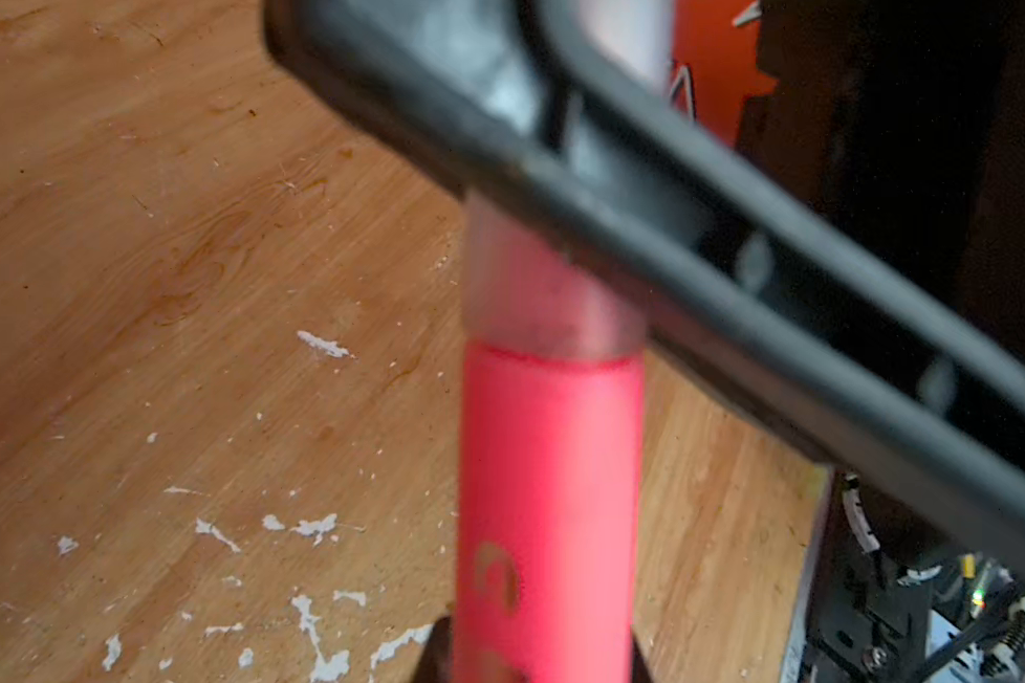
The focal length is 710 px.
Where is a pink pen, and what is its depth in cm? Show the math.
Pixel: (554, 335)
Edge pixels: (457, 546), (634, 553)
Size in pixels = sqrt((634 - 457)**2 + (553 - 546)**2) = 177 px
Physical size ~ 1.4 cm
Depth = focal length * physical size / size in pixels = 710 * 1.4 / 177 = 5.6 cm
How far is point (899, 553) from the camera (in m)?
0.42
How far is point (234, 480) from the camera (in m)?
0.33
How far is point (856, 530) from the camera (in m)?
0.44
